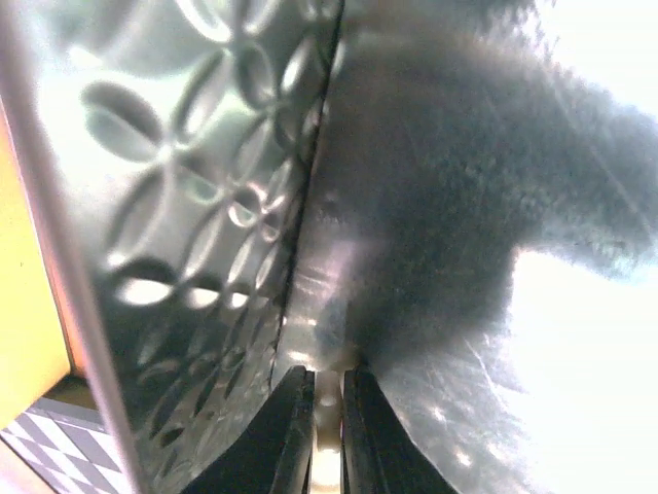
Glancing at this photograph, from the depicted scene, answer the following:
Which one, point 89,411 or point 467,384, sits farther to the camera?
point 89,411

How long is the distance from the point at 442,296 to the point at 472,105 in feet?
0.12

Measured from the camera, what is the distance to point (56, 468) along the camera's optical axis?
25.5 cm

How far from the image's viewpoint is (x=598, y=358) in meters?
0.07

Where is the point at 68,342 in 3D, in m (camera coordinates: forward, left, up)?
(0.174, 0.114, -0.042)

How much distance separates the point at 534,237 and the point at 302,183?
0.133ft

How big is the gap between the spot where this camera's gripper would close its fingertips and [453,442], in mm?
32

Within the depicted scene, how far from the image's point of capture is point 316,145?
0.07m

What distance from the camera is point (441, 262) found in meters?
0.07

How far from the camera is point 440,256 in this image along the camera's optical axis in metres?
0.07

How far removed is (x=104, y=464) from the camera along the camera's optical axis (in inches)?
7.64

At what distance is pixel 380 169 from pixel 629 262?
41 millimetres

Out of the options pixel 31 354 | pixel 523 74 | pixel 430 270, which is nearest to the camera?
pixel 523 74

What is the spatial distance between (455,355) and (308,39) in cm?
6.5

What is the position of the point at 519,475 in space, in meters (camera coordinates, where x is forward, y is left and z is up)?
(0.094, -0.045, -0.055)

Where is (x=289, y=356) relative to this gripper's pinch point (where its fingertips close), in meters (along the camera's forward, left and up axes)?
(0.009, 0.012, 0.004)

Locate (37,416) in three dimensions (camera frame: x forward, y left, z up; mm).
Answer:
(203, 149, -87)

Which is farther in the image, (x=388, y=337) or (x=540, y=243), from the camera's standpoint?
(x=388, y=337)

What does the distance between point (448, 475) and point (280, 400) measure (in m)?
0.06

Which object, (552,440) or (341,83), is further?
(552,440)

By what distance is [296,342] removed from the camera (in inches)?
3.96

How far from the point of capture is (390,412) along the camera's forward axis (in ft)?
0.22

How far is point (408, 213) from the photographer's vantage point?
7.1 centimetres

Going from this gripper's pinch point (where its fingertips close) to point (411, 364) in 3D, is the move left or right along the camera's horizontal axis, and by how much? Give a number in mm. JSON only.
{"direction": "right", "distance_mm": 17}

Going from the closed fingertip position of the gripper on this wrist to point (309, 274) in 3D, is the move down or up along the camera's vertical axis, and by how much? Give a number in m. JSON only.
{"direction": "up", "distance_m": 0.026}

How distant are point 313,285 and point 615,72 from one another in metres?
0.06

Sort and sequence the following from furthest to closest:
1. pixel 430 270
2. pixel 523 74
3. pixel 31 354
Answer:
pixel 31 354, pixel 430 270, pixel 523 74
